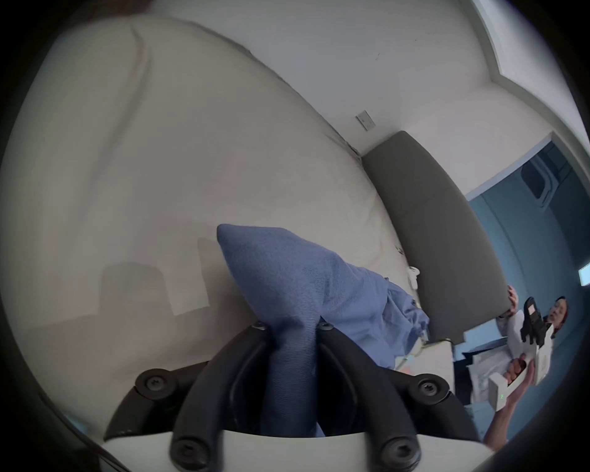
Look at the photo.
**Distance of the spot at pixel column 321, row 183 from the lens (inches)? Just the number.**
14.7

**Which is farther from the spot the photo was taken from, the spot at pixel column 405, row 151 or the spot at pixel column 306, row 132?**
spot at pixel column 405, row 151

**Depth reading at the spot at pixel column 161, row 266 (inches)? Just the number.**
3.8

